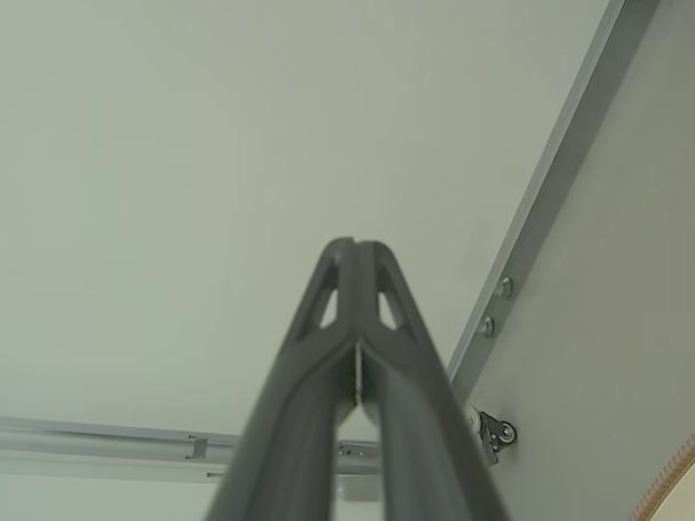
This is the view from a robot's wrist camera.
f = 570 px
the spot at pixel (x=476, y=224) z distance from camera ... 32.1 inches.
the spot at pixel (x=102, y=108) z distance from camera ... 24.9 inches.
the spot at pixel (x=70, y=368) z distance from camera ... 33.3 inches.
